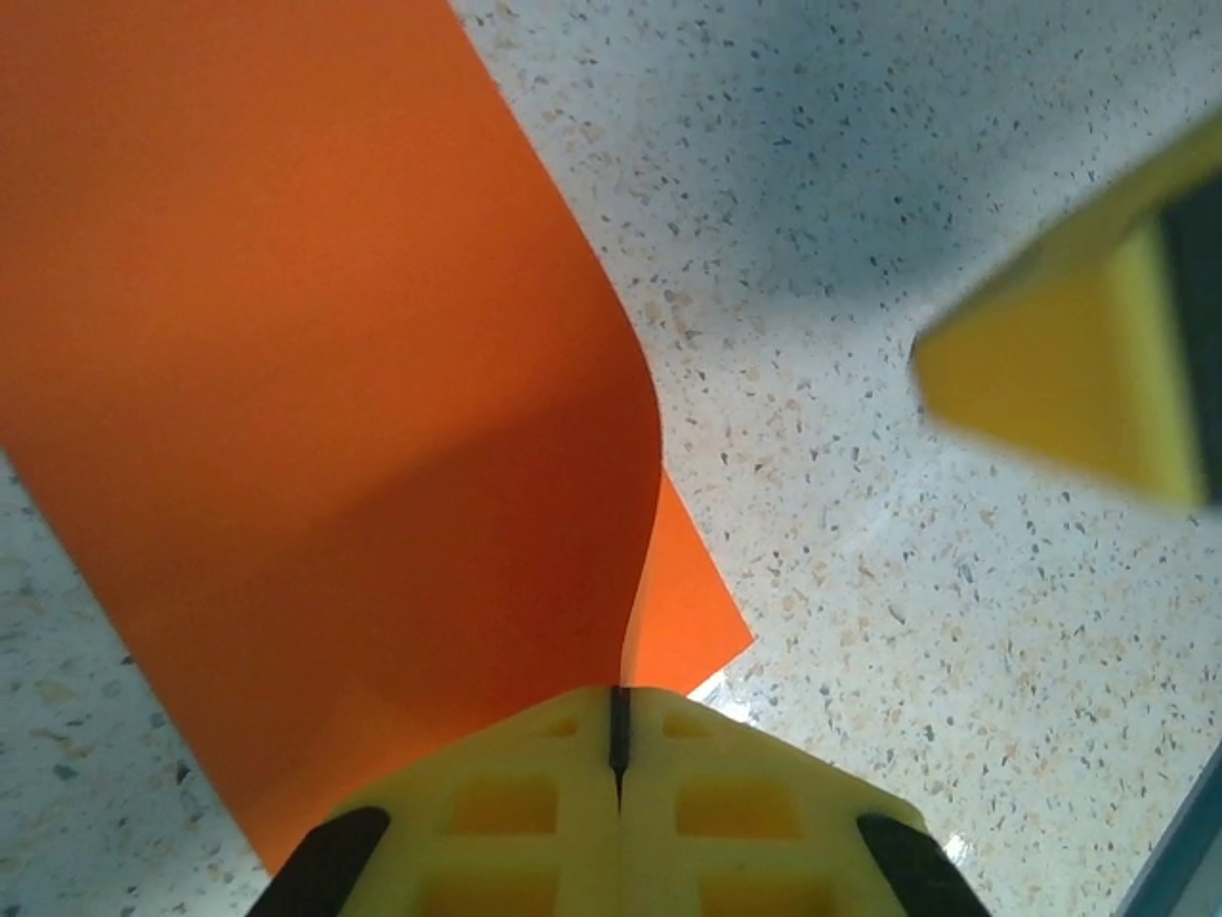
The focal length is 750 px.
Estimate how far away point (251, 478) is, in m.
0.125
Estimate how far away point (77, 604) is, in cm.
11.3
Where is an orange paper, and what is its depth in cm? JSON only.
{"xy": [329, 411], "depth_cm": 13.1}
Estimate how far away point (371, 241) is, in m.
0.138
